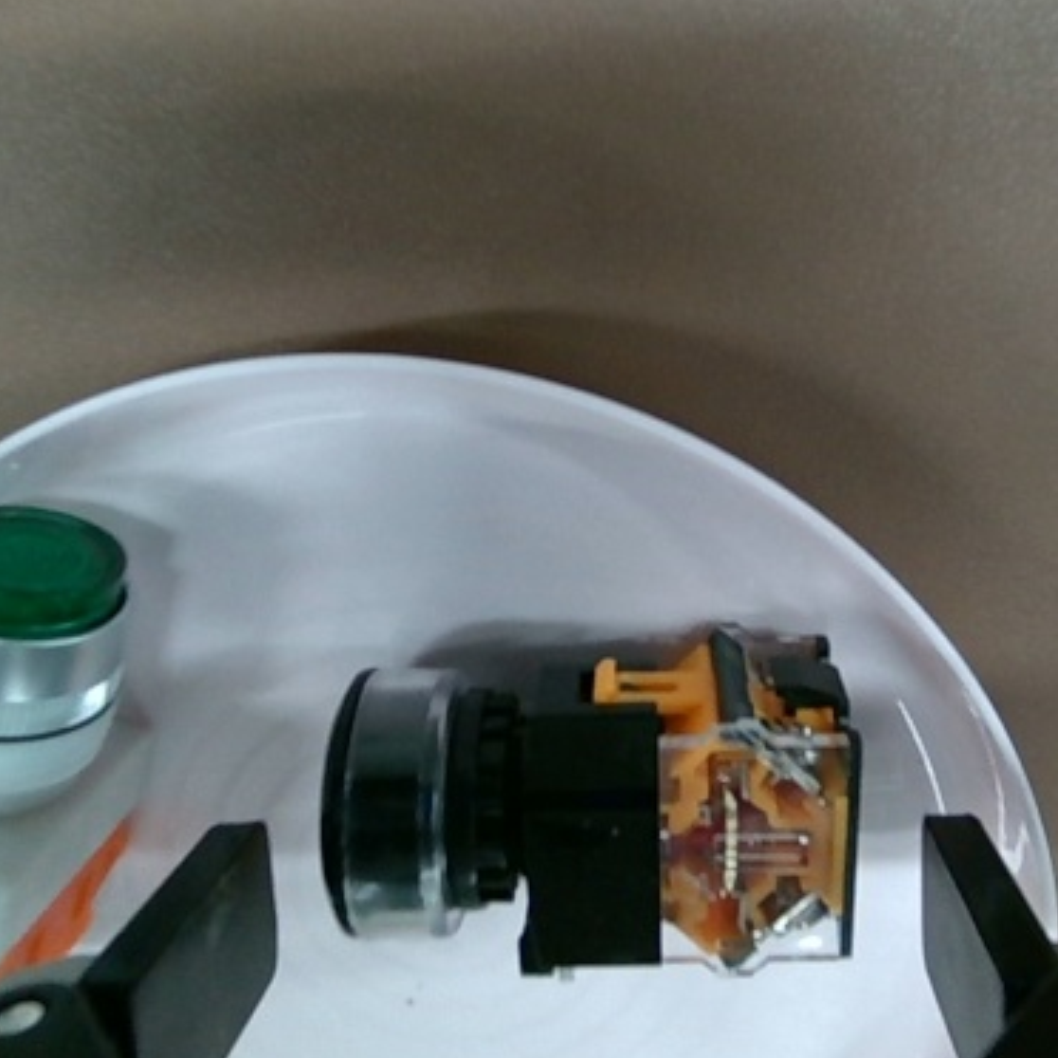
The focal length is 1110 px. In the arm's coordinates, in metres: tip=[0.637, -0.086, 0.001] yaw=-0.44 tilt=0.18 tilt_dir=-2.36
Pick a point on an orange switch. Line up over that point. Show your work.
Orange switch: pixel (592, 817)
Spot straight below the gripper: (597, 837)
Gap right in the picture ≈ 0.002 m
Gap up in the picture ≈ 0.016 m
Picture right, in the arm's axes = (cos(yaw), sin(yaw)) = (cos(-0.44), sin(-0.44)) = (0.905, -0.426)
Picture up, in the arm's axes = (-sin(yaw), cos(yaw)) = (0.426, 0.905)
Move = gap right · picture right + gap up · picture up = 0.002 · (0.905, -0.426) + 0.016 · (0.426, 0.905) = (0.009, 0.014) m
New position = tip + move = (0.637, -0.086) + (0.009, 0.014) = (0.646, -0.072) m
Length of the move = √(0.009² + 0.014²) = 0.017 m
Lined up already (within 0.02 m)? 0.017 < 0.02, so yes
